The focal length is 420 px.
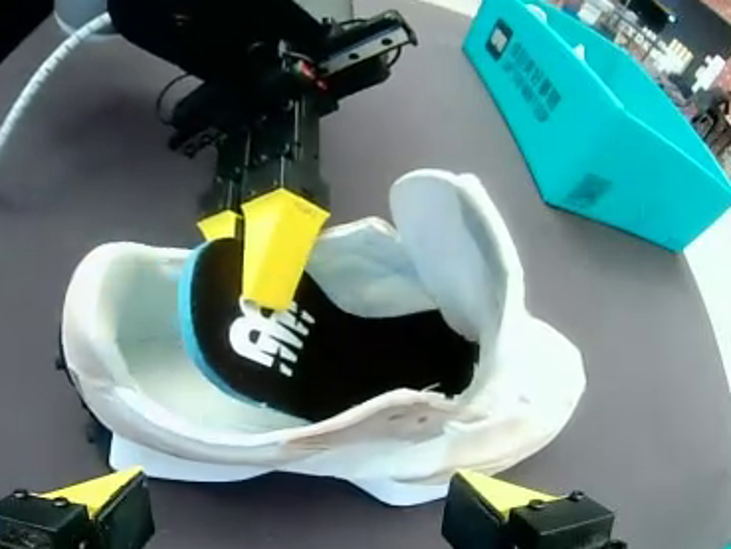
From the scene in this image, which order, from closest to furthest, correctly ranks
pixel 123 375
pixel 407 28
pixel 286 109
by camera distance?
pixel 123 375 < pixel 407 28 < pixel 286 109

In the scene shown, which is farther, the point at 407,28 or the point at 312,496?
the point at 312,496

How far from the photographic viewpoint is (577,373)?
0.756 ft

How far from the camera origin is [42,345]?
7.54 inches

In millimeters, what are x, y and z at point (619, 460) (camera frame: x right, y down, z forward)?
(219, 143, 276)

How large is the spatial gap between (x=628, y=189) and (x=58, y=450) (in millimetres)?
548

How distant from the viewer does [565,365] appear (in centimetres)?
22.5

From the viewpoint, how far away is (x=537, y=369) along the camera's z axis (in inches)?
8.23

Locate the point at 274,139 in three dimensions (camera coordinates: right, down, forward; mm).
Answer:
(-34, -54, 156)

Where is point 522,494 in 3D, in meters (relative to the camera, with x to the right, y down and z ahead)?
(0.039, 0.049, 0.083)

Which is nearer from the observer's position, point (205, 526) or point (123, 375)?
point (123, 375)

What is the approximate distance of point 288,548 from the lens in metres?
0.180

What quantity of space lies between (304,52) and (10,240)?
0.797 feet

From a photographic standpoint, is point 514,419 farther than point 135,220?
No

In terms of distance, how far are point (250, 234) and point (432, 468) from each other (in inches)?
5.28

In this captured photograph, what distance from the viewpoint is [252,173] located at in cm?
15.4

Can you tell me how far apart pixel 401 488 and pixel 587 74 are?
40.8 centimetres

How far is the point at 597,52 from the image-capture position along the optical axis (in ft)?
1.952

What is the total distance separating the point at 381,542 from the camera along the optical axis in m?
0.196

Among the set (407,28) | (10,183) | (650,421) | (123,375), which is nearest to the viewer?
(123,375)

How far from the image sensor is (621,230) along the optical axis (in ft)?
1.497

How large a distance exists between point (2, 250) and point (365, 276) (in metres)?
0.256
